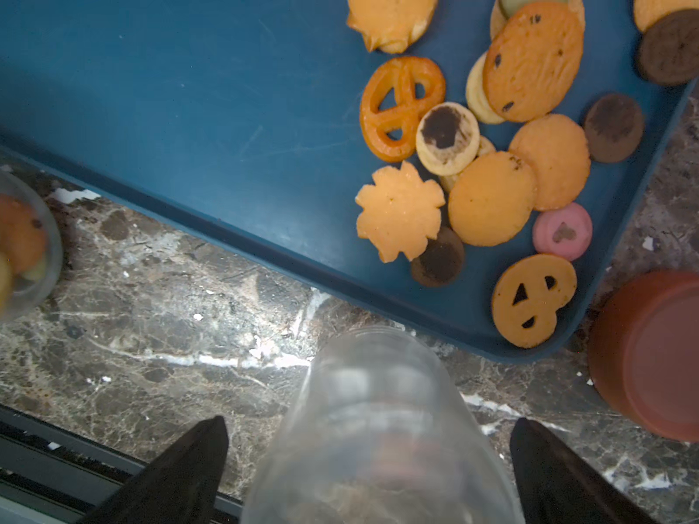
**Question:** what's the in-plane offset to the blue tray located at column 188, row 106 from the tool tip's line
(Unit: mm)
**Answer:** 97 mm left / 91 mm up.

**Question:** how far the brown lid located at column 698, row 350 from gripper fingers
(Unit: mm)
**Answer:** 177 mm.

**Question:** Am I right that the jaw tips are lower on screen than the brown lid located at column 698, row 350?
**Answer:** Yes.

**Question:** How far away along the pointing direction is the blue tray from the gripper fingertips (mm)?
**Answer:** 113 mm.

